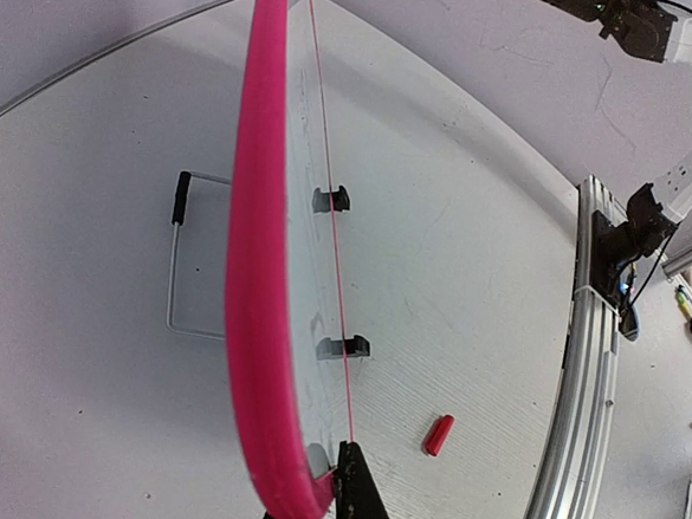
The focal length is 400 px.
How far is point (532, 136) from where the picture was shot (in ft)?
2.351

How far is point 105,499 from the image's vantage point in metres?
0.217

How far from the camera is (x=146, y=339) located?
0.285 meters

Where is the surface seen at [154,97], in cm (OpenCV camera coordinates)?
(-21.8, -18.5, 39.8)

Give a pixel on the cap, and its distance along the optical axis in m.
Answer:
(437, 433), 0.343 m

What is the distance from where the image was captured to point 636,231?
514mm

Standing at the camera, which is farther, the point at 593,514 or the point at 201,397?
the point at 593,514

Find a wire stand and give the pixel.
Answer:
[174,261]

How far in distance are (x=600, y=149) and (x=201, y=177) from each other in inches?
28.29

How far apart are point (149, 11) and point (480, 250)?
22.06 inches

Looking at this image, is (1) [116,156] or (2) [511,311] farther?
(2) [511,311]

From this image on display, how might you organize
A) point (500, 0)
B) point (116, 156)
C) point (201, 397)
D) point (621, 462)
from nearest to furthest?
point (201, 397), point (116, 156), point (621, 462), point (500, 0)

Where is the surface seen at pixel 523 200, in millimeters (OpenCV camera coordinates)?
(281, -92, 592)

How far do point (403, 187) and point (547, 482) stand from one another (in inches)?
15.34

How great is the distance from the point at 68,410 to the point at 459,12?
0.787 metres

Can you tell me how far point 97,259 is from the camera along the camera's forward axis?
295mm

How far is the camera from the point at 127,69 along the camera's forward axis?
1.317ft

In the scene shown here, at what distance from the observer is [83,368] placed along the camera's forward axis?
0.253 meters

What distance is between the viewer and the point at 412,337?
388mm
